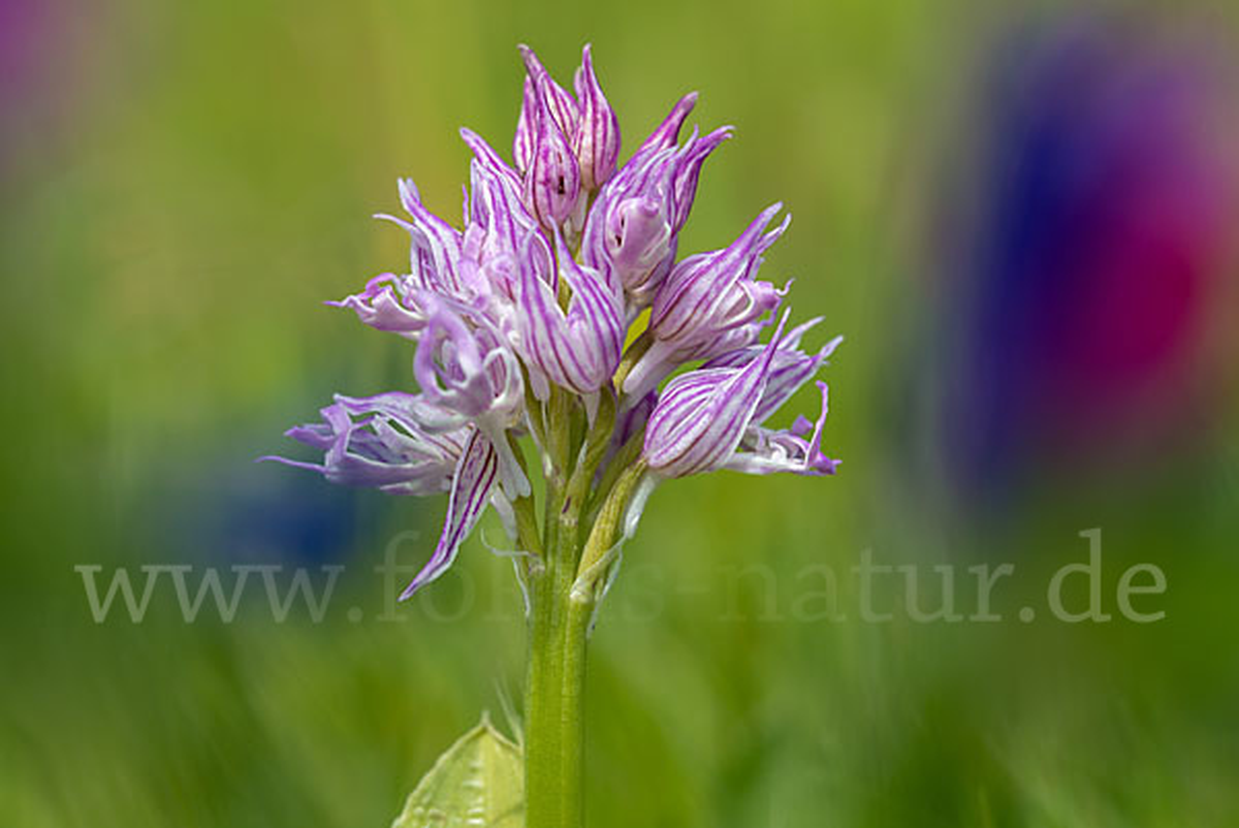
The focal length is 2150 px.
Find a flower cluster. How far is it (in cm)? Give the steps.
Location: (570, 331)
Edges: (290, 463), (785, 219)
Apparent size = √((785 − 290)² + (463 − 219)²) = 552 px
True size ≈ 4.2 cm
Depth = focal length × true size ÷ apparent size = 2150 × 4.2 ÷ 552 = 16.4 cm
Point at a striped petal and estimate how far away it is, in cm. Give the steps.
Location: (461, 506)
Edges: (403, 599), (490, 442)
Apparent size = √((490 − 403)² + (599 − 442)²) = 179 px
True size ≈ 1.4 cm
Depth = focal length × true size ÷ apparent size = 2150 × 1.4 ÷ 179 = 16.8 cm
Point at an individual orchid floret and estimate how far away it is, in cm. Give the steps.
Location: (380, 444)
Edges: (288, 432), (459, 455)
Apparent size = √((459 − 288)² + (455 − 432)²) = 173 px
True size ≈ 1.4 cm
Depth = focal length × true size ÷ apparent size = 2150 × 1.4 ÷ 173 = 17.4 cm
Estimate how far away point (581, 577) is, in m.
0.16
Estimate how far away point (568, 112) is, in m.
0.17
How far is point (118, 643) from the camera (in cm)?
20.3
